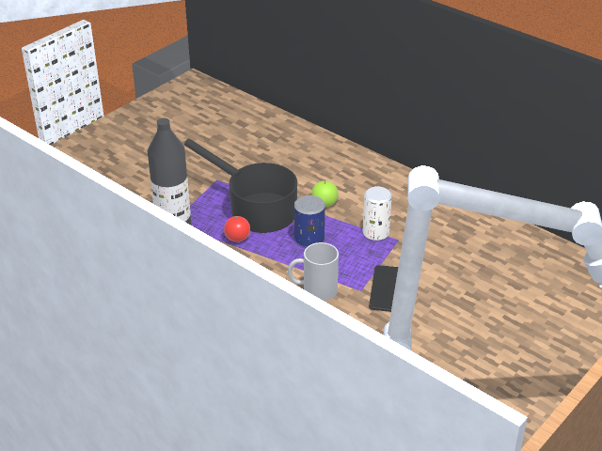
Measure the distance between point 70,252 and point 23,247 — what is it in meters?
0.178

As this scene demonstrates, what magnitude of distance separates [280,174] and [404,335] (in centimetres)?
72.3

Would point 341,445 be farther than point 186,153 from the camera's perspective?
No

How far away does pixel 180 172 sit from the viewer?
2.420 metres

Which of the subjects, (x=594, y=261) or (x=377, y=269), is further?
(x=377, y=269)

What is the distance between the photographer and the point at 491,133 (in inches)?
98.98

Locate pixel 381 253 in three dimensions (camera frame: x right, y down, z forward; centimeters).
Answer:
(19.4, 6.7, 247.9)

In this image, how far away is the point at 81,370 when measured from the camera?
215.3 centimetres

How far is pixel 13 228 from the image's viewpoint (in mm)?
2034

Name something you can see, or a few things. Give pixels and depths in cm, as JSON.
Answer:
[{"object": "can", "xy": [376, 213], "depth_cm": 246.0}, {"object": "pot", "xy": [258, 189], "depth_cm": 265.6}]

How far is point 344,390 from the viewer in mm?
1533

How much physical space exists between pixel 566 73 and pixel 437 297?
1.901ft

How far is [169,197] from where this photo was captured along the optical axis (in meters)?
2.449

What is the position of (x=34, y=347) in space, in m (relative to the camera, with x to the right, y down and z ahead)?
(-0.588, 0.269, 2.263)

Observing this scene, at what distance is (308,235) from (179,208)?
1.043ft

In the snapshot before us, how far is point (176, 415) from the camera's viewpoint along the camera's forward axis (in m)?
1.956

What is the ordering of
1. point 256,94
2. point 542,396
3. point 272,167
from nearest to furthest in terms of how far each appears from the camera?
point 542,396
point 272,167
point 256,94

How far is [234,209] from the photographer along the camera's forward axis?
8.343 feet
